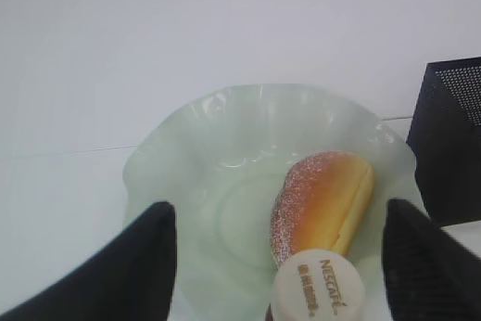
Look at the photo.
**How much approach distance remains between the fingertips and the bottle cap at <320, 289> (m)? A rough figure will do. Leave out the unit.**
0.02

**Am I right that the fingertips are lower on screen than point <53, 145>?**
yes

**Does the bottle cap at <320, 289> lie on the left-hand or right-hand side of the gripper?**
right

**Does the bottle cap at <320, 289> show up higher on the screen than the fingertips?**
no

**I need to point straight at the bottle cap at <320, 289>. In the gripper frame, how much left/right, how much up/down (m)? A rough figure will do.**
right 0.01, down 0.04

